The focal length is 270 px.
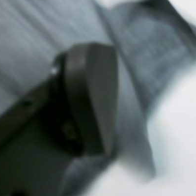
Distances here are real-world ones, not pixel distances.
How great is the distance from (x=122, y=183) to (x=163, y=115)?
6.5cm

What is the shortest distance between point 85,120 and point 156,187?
0.14 m

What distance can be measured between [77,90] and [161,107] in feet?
0.53

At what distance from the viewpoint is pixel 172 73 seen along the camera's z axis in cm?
24.6

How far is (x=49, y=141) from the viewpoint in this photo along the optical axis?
0.09 meters

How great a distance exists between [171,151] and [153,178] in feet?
0.08

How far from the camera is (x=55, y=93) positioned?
8.8 centimetres

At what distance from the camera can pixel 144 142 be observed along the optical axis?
224 millimetres

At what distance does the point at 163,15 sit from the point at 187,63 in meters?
0.07

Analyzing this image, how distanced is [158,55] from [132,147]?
93 millimetres

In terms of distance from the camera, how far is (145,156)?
0.717 feet

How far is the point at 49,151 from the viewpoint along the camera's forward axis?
88mm

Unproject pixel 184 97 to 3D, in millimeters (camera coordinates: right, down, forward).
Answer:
(78, -1, 235)

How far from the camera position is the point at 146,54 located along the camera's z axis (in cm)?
25.9

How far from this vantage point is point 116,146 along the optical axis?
22.7 centimetres

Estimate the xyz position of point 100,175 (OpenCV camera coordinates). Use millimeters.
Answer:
(4, 60, 219)

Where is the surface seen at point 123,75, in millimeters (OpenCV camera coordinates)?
(24, -21, 251)

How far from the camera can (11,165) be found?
0.07 m
